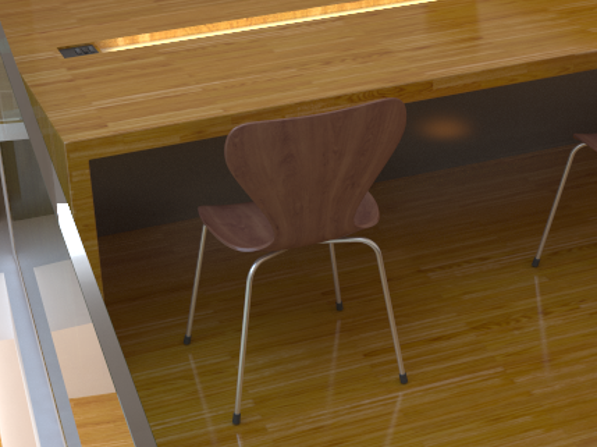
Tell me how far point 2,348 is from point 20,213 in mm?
2951

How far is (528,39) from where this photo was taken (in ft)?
10.2

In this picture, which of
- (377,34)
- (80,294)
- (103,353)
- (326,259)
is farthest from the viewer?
(326,259)

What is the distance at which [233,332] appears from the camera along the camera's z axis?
305 cm

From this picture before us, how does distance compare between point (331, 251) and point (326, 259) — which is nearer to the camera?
point (331, 251)

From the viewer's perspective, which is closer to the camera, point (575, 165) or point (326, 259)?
point (326, 259)

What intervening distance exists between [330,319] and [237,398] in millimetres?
491

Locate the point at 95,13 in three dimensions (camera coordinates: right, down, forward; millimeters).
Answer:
(-679, -697, 4165)

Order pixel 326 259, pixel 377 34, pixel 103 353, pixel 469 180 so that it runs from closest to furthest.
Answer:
1. pixel 103 353
2. pixel 377 34
3. pixel 326 259
4. pixel 469 180

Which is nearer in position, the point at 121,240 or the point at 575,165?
the point at 121,240

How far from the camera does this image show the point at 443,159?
3878 millimetres

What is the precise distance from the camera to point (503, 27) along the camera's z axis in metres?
3.18

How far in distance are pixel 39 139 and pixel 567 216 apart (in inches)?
73.7

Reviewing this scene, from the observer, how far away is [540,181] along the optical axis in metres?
3.80

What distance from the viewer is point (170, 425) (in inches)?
106

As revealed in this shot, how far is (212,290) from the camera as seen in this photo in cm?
324

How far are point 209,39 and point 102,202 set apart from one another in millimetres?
614

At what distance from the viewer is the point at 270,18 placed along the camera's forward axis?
3335 millimetres

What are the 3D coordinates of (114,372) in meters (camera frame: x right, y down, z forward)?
(-0.23, 0.18, 1.50)

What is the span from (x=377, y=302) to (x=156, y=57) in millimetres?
827

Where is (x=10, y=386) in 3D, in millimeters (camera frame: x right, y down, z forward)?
(-1370, 771, 5762)

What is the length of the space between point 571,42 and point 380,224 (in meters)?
0.78

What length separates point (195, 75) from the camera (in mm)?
2927
